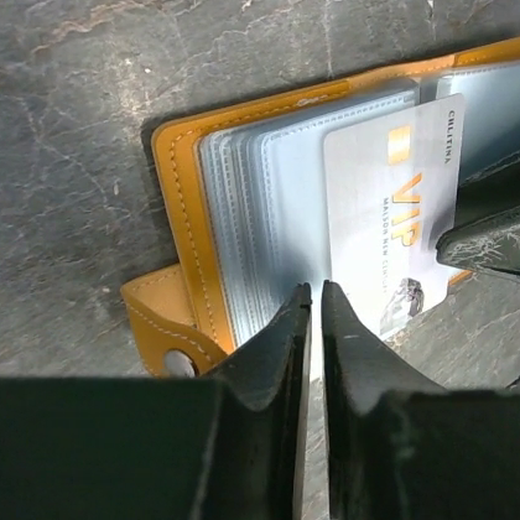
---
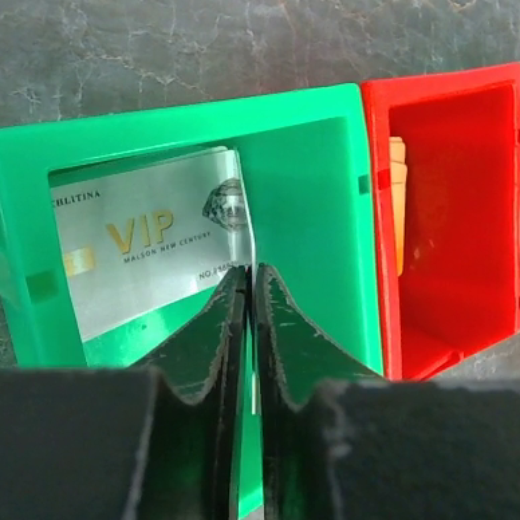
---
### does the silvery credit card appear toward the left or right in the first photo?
right

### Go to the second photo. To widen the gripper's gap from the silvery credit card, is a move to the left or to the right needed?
right

